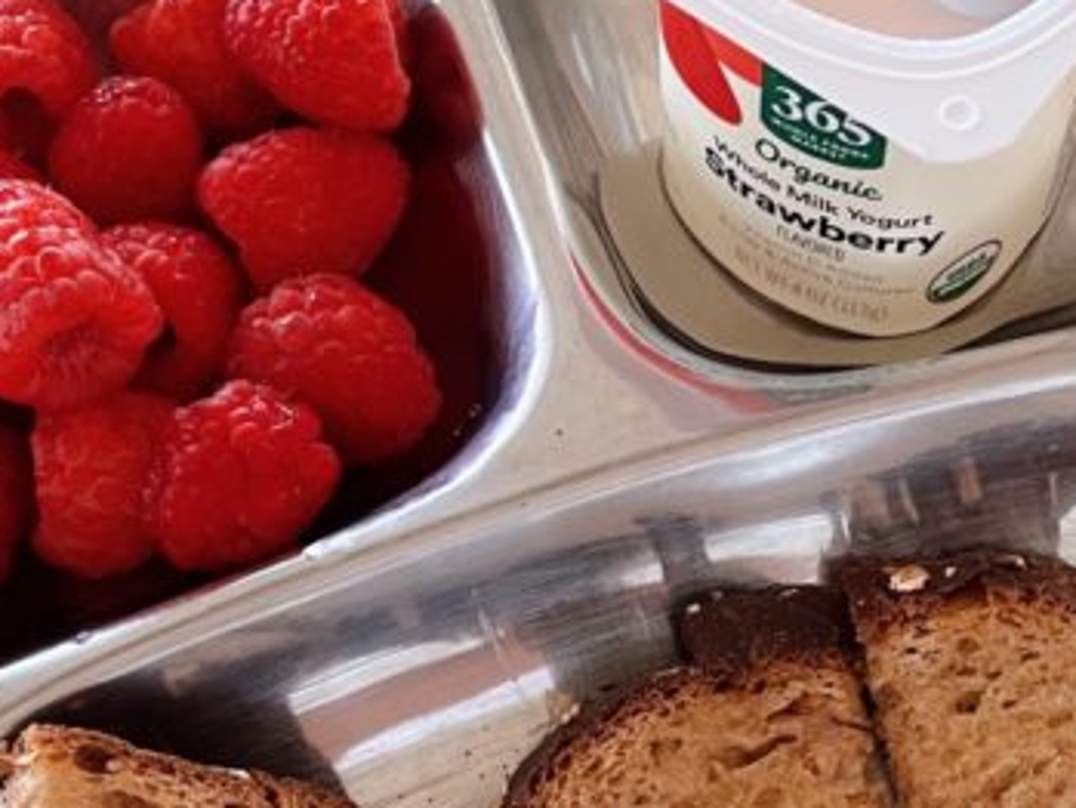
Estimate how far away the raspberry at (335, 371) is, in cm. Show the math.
Edge pixels: (247, 305), (426, 439)
Physical span ≈ 2.7 cm
Span in pixels = √((426 − 247)² + (439 − 305)²) = 224 px
Focal length ≈ 2610 px
Distance from the camera = focal length × physical span ÷ span in pixels = 2610 × 2.7 ÷ 224 = 31.5 cm
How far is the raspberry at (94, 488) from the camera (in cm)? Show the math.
Edge pixels: (104, 399), (104, 583)
Physical span ≈ 2.2 cm
Span in pixels = 583 − 399 = 184 px
Distance from the camera = focal length × physical span ÷ span in pixels = 2610 × 2.2 ÷ 184 = 31.2 cm
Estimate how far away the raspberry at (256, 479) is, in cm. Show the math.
Edge pixels: (149, 480), (341, 480)
Physical span ≈ 2.3 cm
Span in pixels = 341 − 149 = 192 px
Distance from the camera = focal length × physical span ÷ span in pixels = 2610 × 2.3 ÷ 192 = 31.3 cm
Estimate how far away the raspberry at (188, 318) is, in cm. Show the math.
Edge pixels: (150, 223), (191, 398)
Physical span ≈ 2.2 cm
Span in pixels = √((191 − 150)² + (398 − 223)²) = 180 px
Distance from the camera = focal length × physical span ÷ span in pixels = 2610 × 2.2 ÷ 180 = 31.9 cm
